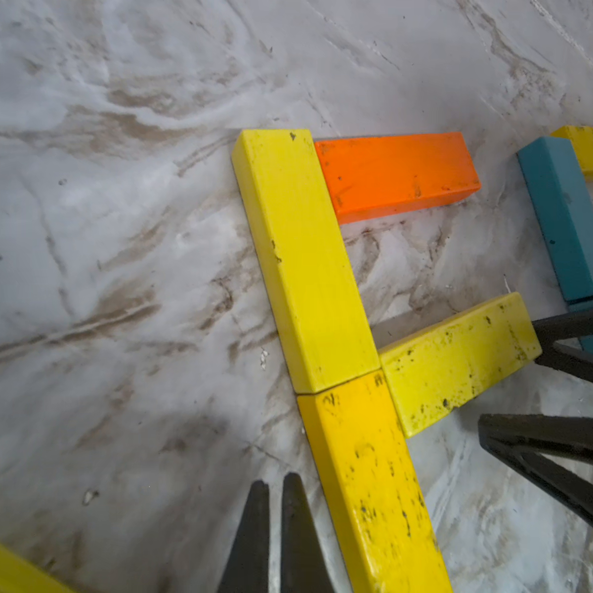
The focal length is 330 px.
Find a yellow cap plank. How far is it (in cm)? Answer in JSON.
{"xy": [452, 361], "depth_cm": 13.0}
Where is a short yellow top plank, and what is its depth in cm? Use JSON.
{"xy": [353, 431], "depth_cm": 10.8}
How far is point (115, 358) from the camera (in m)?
0.10
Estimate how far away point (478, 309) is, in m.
0.14
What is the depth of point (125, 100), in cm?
11.7
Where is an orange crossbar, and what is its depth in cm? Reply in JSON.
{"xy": [389, 176], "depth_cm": 14.0}
